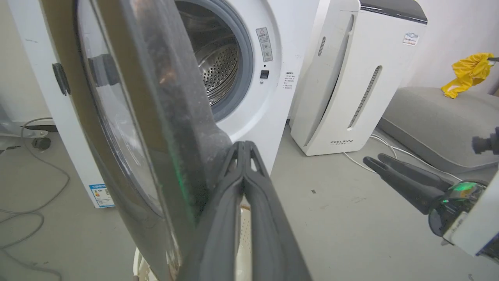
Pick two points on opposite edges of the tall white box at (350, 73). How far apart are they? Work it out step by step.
True size ~ 40.9 cm
Edges: (311, 58), (395, 91)
Apparent size = sqrt((395 - 311)**2 + (91 - 58)**2) = 90 px
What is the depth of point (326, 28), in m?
0.806
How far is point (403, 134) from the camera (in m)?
1.208
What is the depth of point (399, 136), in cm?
123.3
